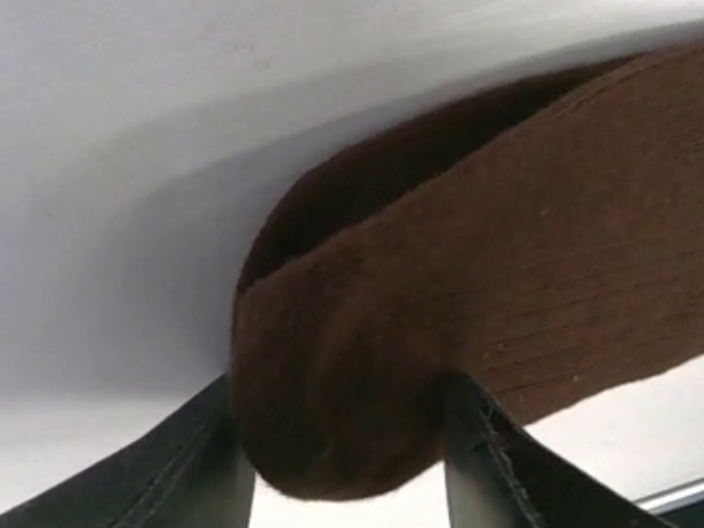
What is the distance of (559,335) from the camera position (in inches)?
5.72

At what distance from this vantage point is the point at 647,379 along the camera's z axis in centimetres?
16.4

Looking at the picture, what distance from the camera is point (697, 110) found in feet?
0.387

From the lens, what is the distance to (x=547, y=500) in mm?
86

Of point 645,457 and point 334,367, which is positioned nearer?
point 334,367

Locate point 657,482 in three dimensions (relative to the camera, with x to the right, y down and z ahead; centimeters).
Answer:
(8.6, 6.1, 22.8)

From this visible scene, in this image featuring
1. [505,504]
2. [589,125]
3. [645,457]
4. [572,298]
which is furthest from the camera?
[645,457]

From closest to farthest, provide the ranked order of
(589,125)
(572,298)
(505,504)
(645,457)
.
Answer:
(505,504) → (589,125) → (572,298) → (645,457)

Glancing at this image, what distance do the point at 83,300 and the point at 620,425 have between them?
0.422 feet

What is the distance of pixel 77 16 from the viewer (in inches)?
3.68

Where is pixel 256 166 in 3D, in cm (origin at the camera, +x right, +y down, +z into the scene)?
(-1.3, -1.3, 11.4)

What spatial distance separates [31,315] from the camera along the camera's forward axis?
127mm

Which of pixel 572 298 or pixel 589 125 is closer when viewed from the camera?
pixel 589 125

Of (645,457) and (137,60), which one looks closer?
(137,60)

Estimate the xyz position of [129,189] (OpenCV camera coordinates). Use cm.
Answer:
(-3.0, -1.0, 11.3)

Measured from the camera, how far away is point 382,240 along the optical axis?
119 mm

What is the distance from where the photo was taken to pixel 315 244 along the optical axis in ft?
0.401

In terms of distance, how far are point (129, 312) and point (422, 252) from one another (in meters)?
0.047

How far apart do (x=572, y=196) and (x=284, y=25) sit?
51 mm

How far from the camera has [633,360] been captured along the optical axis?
0.516 feet

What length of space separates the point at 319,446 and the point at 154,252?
4.7cm

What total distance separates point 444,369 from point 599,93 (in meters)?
0.057
